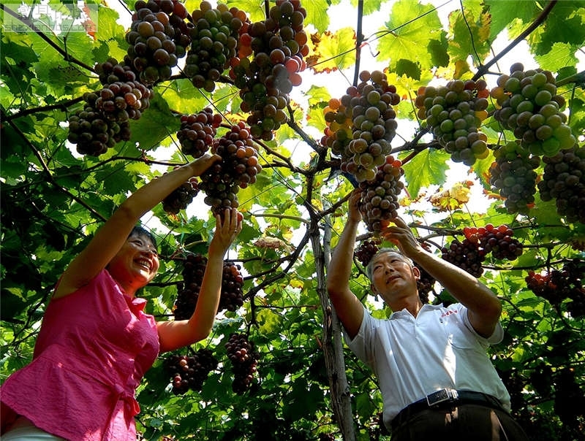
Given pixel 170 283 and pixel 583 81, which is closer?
pixel 583 81

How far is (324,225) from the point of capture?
339cm

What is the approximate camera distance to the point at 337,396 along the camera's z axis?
2271mm

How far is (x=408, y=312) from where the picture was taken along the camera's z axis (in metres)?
2.80

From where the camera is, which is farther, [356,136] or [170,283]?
[170,283]

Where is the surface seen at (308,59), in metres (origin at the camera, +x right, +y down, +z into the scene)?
(0.09, -0.95, 2.62)

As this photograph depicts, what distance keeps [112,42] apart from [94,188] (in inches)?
49.1

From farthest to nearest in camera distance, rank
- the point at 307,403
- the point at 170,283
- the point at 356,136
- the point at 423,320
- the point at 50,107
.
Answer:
the point at 307,403, the point at 170,283, the point at 423,320, the point at 50,107, the point at 356,136

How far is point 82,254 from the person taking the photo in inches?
74.7

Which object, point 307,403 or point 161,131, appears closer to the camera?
point 161,131

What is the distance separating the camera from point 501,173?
2.02 m

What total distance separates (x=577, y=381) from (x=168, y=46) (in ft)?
18.1

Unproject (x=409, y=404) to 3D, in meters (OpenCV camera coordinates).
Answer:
(0.58, 0.91, 2.20)

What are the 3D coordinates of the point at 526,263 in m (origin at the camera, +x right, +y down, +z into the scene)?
(1.91, 0.36, 3.65)

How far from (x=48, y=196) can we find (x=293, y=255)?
1.73 m

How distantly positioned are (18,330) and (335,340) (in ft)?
11.1

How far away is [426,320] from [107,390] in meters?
1.77

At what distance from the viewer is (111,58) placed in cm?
171

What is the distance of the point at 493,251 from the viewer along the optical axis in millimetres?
3105

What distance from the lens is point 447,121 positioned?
1.71 metres

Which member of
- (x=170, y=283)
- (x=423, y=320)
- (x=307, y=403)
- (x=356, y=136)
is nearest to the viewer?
(x=356, y=136)

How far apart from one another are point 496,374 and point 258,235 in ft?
6.41

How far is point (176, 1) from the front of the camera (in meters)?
1.67
